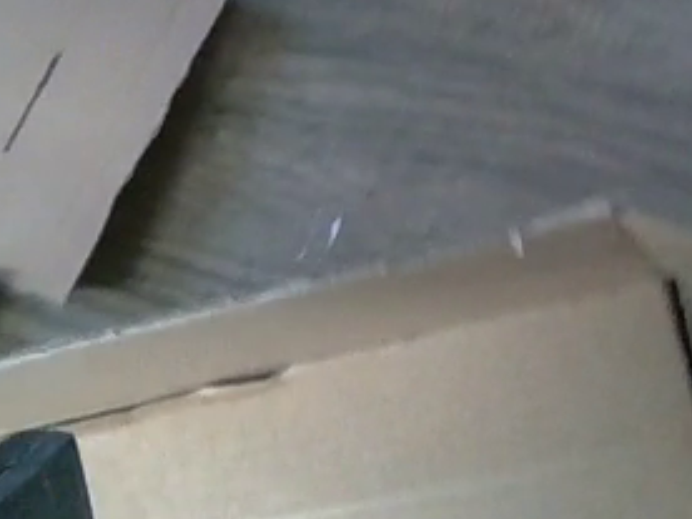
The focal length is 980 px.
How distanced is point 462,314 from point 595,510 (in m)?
0.039

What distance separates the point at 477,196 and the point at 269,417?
22.2 centimetres

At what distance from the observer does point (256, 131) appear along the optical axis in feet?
1.500

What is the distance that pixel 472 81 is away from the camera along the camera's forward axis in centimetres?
41.5

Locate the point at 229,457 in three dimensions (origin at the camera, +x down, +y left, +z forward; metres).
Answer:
(0.037, 0.022, 0.194)

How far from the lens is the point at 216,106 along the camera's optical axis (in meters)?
0.473

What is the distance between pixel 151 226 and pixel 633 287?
329 mm

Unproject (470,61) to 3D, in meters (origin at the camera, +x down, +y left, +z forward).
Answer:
(-0.086, -0.054, 0.418)

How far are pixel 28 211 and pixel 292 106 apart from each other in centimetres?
14.6

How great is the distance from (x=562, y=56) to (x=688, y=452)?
0.268 meters

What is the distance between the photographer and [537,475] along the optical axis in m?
0.168

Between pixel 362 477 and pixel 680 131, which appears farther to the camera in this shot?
pixel 680 131

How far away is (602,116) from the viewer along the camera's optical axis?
0.383 metres

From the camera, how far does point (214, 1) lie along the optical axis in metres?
0.466

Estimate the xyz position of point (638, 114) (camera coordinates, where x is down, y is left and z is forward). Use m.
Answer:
(-0.057, -0.116, 0.377)

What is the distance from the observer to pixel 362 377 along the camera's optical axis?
7.31 inches

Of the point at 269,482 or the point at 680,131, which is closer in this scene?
the point at 269,482

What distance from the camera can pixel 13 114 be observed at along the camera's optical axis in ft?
1.733

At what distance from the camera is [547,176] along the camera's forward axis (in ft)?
1.265

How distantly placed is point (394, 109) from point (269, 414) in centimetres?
25.6
